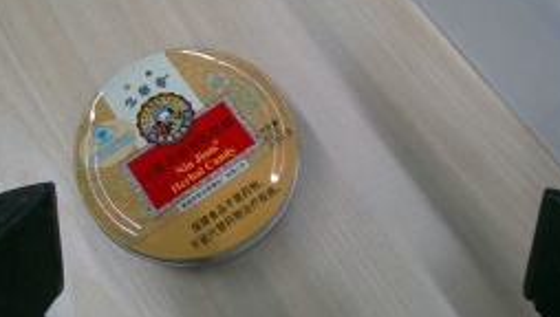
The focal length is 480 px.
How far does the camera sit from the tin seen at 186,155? It's roughly 0.146 m from the lens.
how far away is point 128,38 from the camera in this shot About 0.186 m.
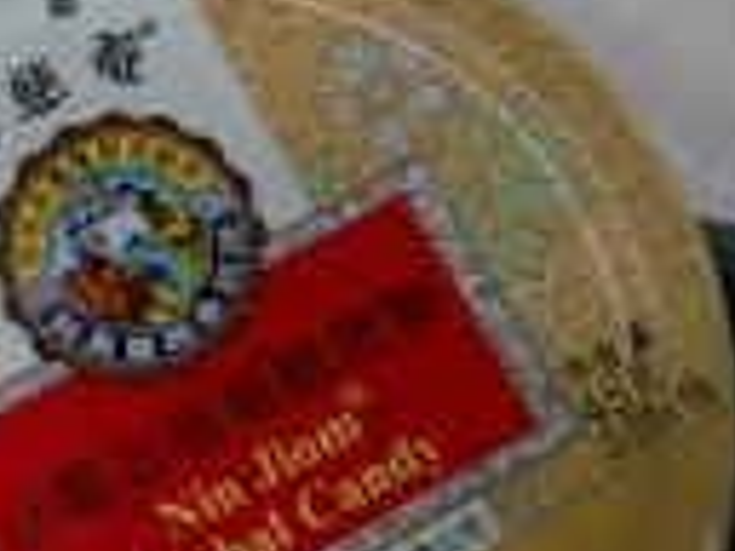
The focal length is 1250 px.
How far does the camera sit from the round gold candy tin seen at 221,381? It's roughly 0.072 m from the lens.
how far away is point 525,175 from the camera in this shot About 0.077 m.
